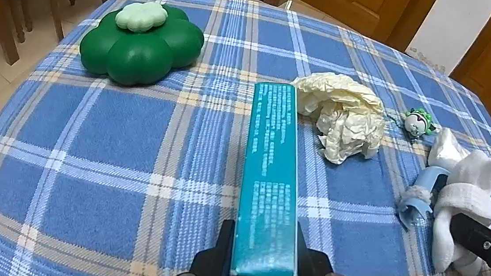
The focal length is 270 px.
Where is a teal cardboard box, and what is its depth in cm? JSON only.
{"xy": [264, 258], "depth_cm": 8.4}
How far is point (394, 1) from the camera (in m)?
1.472
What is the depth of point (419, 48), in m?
1.451
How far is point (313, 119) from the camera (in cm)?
18.5
